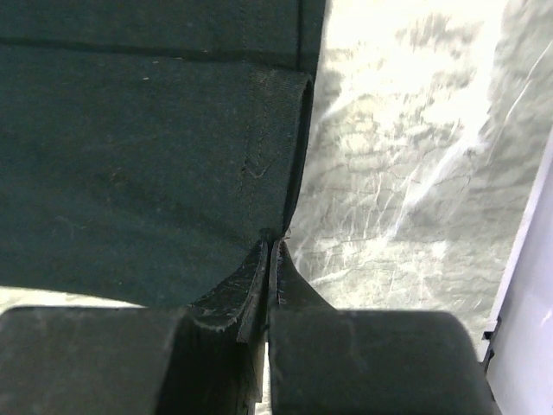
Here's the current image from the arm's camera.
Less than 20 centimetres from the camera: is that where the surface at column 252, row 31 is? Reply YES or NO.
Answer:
YES
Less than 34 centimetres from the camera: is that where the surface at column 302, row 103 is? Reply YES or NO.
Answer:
YES
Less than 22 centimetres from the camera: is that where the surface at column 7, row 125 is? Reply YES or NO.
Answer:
YES
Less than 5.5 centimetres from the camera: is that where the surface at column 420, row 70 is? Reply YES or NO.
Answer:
NO
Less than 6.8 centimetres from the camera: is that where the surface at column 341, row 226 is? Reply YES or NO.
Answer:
NO
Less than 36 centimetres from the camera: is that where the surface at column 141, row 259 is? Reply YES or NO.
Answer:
YES
